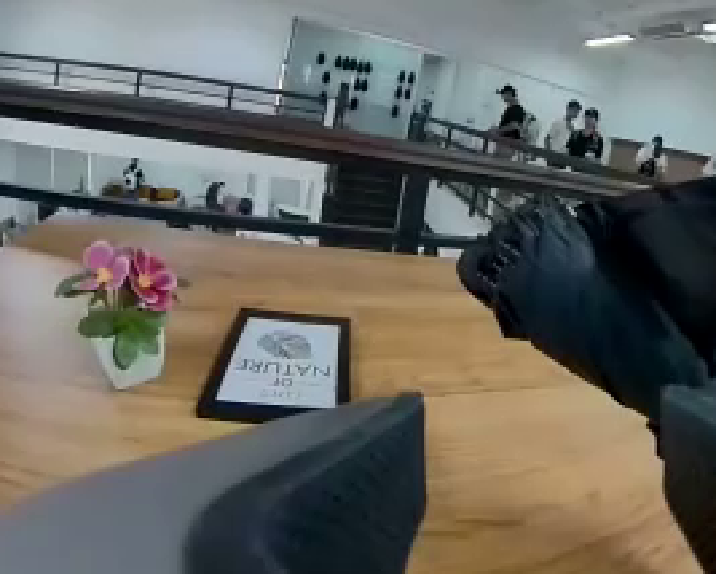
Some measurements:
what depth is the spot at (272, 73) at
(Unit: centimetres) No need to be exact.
The spot at (272, 73) appears at a camera distance of 524 cm.
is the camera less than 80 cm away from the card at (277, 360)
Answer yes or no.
Yes
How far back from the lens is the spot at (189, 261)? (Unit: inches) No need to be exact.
Looking through the camera, the spot at (189, 261) is about 29 in away.
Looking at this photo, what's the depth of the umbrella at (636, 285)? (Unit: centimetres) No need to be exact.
The distance from the camera to the umbrella at (636, 285) is 18 cm.
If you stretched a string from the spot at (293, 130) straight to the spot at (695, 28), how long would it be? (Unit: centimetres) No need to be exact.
The actual distance between the spot at (293, 130) and the spot at (695, 28) is close to 456 cm.
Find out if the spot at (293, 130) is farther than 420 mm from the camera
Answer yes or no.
Yes
